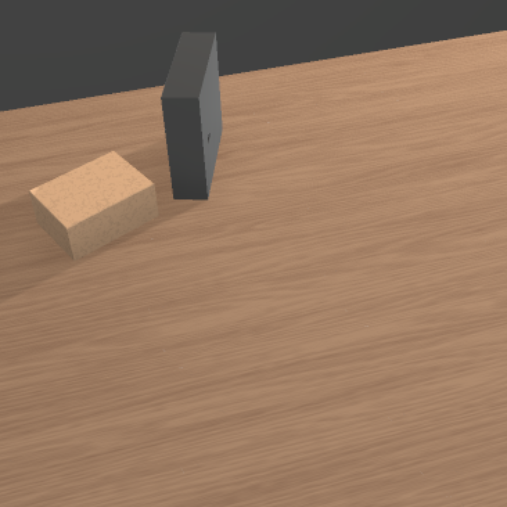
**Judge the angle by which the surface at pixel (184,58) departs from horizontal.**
Approx. 0°.

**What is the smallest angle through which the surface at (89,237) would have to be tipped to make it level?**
Approx. 90°.

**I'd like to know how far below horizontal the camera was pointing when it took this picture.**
Approx. 44°.

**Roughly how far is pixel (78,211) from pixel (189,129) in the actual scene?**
Approx. 0.122 m.

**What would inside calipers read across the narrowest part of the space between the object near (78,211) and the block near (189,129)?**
Approx. 0.025 m.

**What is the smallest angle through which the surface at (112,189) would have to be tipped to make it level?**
Approx. 0°.

